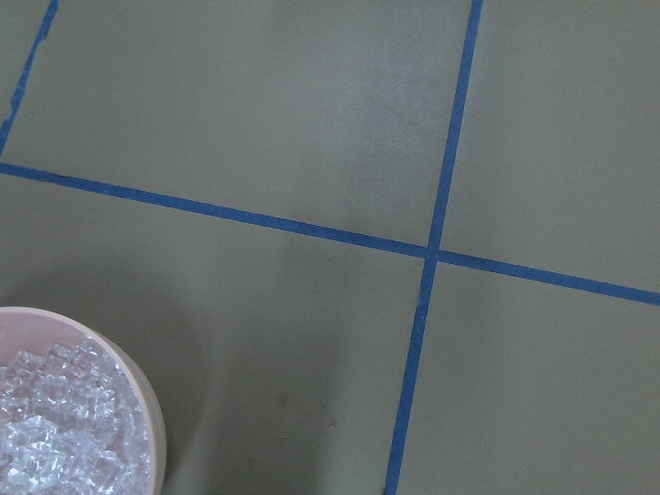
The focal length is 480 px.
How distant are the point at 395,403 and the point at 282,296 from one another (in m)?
0.13

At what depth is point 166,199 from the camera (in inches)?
16.53

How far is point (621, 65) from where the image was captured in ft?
1.43

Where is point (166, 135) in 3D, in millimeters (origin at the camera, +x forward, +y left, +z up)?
(433, 149, 100)

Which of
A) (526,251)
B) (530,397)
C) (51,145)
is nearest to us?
(530,397)

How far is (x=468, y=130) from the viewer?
1.397 ft

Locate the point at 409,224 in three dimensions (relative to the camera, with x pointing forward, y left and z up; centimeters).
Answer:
(40.9, -6.8, 1.9)

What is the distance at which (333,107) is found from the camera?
43.4 cm

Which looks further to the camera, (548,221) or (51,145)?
(51,145)

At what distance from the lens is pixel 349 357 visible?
38.8cm

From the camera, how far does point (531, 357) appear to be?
38.4 cm

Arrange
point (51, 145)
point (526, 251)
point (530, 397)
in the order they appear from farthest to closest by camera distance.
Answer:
point (51, 145)
point (526, 251)
point (530, 397)

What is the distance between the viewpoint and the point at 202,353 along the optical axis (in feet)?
1.28

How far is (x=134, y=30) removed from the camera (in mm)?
457

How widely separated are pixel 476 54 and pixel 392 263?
21.3 cm

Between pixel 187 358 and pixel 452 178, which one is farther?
pixel 452 178

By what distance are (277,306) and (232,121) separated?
0.17 m

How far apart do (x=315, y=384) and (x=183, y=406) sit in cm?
10.7

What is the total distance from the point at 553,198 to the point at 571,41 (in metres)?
0.15

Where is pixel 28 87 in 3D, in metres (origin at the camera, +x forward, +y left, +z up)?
(0.448, 0.286, 0.150)

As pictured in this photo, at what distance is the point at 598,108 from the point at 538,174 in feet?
0.28

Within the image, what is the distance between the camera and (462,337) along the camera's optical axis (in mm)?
389

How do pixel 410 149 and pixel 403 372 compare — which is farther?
pixel 410 149
